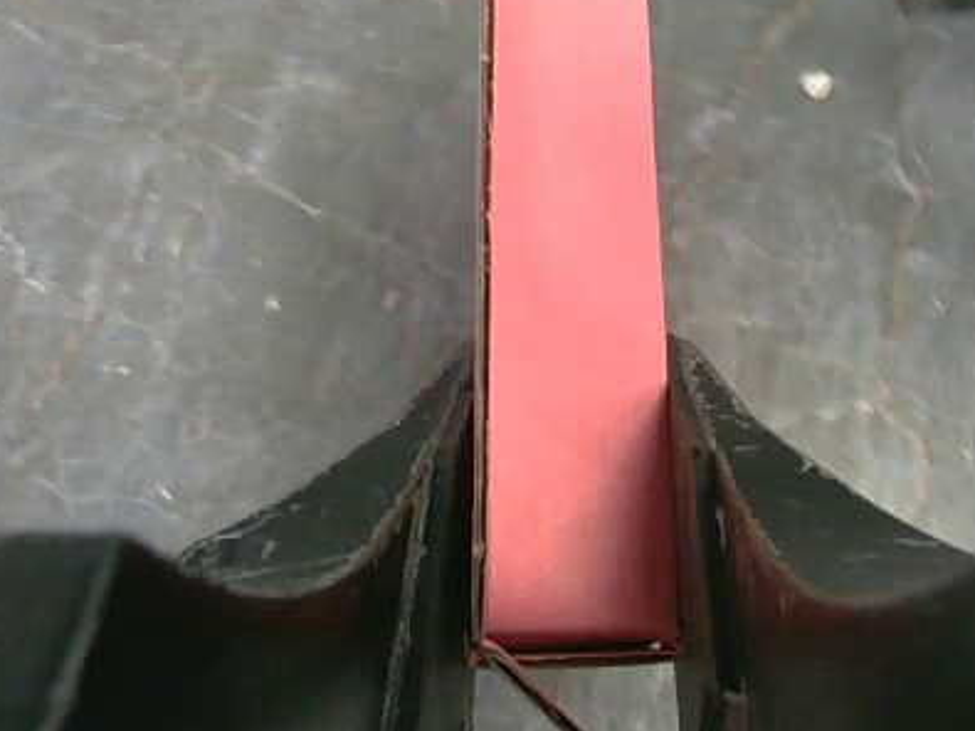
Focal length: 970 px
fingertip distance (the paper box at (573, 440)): 3.3 centimetres
